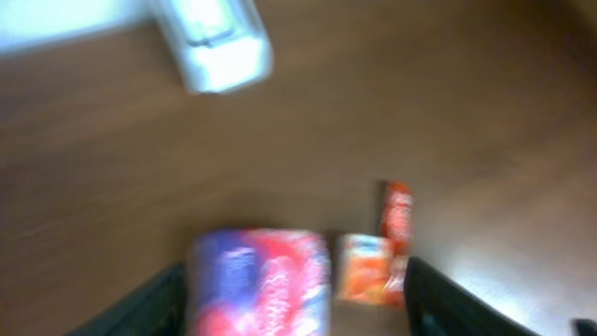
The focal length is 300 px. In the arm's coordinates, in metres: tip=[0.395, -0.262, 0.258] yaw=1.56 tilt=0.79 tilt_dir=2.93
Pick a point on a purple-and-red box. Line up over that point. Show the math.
Purple-and-red box: pixel (259, 279)
Going straight down, the gripper lands at: (255, 268)
Gap right in the image ≈ 0.004 m
Gap up in the image ≈ -0.010 m
Image right, in the arm's axes = (cos(yaw), sin(yaw)) = (cos(1.56), sin(1.56)) = (0.011, 1.000)
Image up, in the arm's axes = (-sin(yaw), cos(yaw)) = (-1.000, 0.011)
Move = gap right × image right + gap up × image up = 0.004 × (0.011, 1.000) + (-0.010) × (-1.000, 0.011) = (0.010, 0.004) m
Target = tip + move = (0.395, -0.262) + (0.010, 0.004) = (0.405, -0.258) m
Distance to move = √(0.010² + 0.004²) = 0.011 m
Lined up before moving (within 0.02 m)? 0.011 < 0.02, so yes
